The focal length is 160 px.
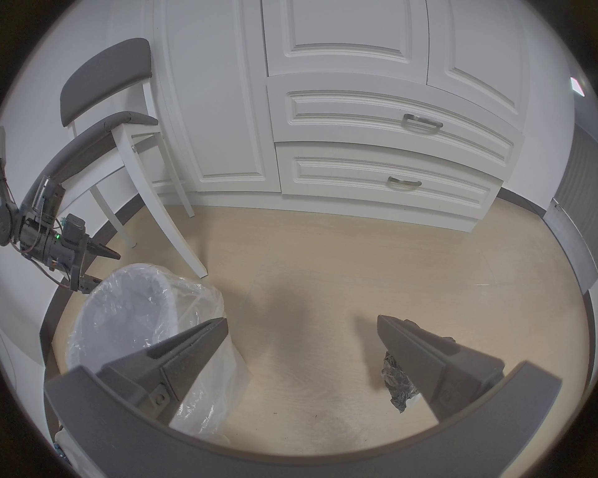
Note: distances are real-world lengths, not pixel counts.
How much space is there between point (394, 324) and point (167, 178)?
930 millimetres

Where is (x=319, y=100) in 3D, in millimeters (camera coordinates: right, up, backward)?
(50, 341, -322)

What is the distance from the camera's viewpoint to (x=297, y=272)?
0.429m

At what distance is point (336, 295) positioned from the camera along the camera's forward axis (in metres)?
0.375

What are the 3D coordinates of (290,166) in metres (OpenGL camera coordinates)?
(-0.025, 0.229, -0.479)

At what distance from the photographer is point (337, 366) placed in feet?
0.860

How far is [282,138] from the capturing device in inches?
16.18

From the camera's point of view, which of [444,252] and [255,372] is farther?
[444,252]

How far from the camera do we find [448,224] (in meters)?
0.488

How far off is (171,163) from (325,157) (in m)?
0.552

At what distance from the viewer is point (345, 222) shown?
56.0 cm

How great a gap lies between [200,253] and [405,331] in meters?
0.580

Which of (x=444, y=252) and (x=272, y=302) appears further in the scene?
(x=444, y=252)

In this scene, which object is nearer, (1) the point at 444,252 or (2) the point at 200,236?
(1) the point at 444,252

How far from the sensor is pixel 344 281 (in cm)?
39.9

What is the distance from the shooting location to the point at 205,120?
1.321ft

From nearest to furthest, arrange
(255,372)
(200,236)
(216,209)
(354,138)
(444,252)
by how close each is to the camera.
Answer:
(255,372) → (354,138) → (444,252) → (200,236) → (216,209)

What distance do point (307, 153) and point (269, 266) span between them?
13.60 inches

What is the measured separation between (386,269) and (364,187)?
255 mm

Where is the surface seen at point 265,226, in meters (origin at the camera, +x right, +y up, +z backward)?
(-0.118, 0.046, -0.570)

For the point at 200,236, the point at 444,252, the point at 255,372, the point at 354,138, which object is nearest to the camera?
the point at 255,372

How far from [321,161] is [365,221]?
0.260 metres

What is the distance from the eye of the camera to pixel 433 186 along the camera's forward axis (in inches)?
15.89
